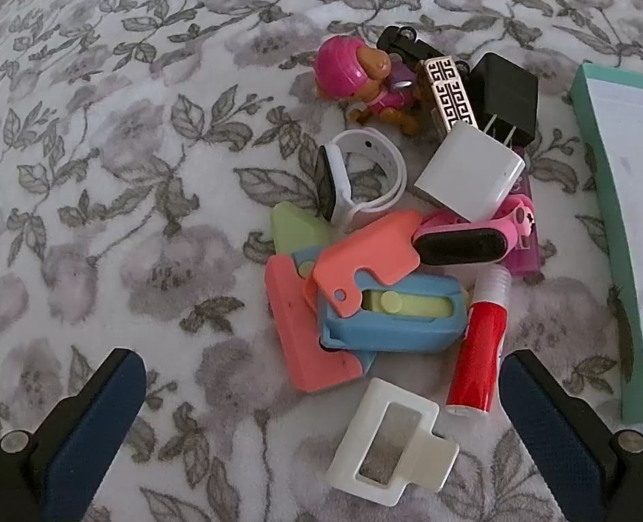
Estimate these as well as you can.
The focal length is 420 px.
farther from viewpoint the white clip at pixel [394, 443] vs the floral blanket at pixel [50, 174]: the floral blanket
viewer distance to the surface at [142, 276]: 22.8cm
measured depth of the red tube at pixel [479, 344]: 17.1cm
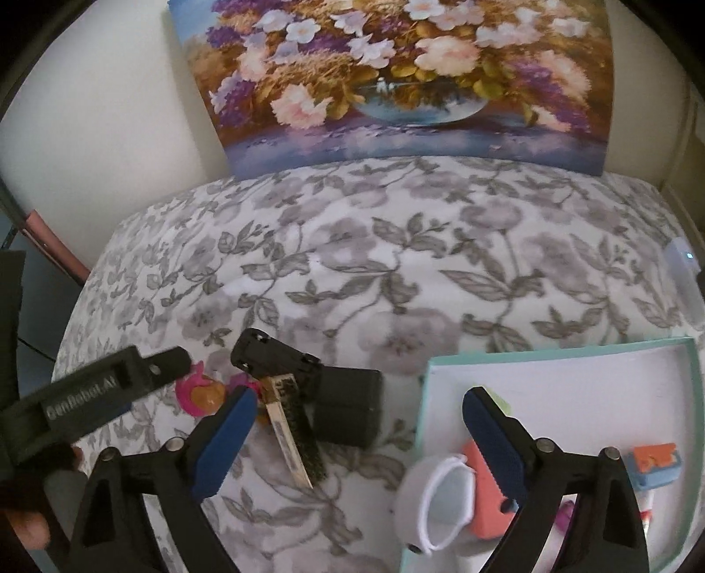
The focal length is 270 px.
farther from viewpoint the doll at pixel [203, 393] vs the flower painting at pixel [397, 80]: the flower painting
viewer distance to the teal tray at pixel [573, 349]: 13.8cm
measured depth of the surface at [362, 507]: 14.9cm
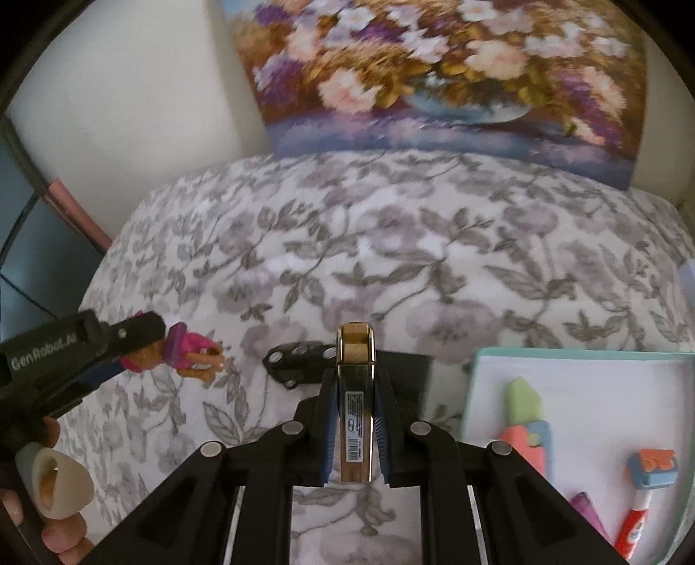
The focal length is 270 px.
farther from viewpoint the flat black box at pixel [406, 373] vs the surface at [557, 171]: the surface at [557, 171]
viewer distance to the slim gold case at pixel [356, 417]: 11.1cm
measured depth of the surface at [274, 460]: 5.9cm
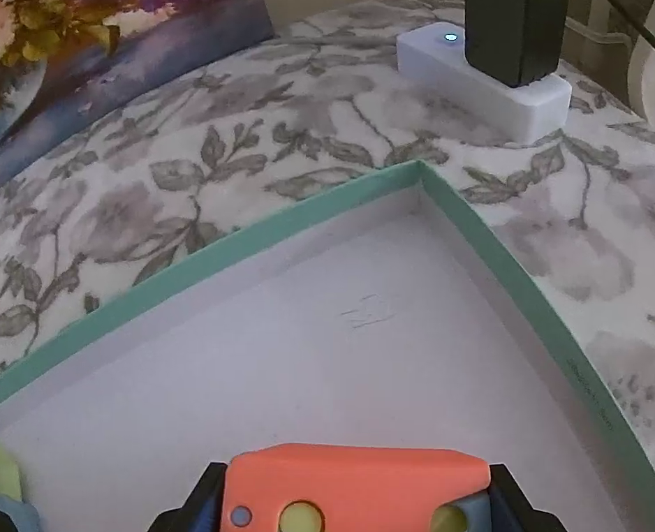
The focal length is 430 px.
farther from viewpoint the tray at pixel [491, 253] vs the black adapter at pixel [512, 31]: the black adapter
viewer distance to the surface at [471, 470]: 8.9cm
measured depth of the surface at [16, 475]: 14.4cm
